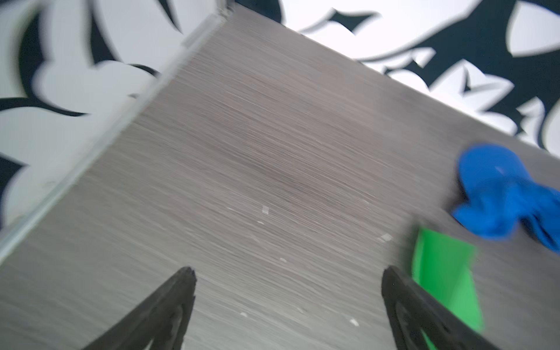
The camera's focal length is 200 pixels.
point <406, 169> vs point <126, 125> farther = point <406, 169>
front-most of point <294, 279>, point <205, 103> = point <294, 279>
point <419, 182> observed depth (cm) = 35
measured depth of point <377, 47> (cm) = 44
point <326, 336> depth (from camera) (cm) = 24
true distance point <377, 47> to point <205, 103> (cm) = 39
